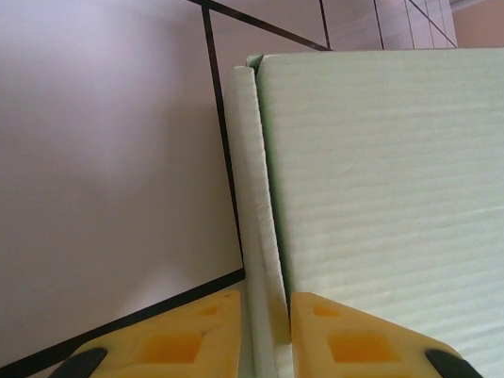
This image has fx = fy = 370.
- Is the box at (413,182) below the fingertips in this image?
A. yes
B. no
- B
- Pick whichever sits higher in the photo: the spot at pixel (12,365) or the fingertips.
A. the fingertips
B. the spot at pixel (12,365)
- A
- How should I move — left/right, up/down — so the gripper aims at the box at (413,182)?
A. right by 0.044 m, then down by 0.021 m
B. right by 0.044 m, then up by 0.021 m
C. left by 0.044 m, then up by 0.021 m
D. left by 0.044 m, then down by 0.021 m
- B
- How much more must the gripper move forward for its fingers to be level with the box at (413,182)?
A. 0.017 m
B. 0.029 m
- B
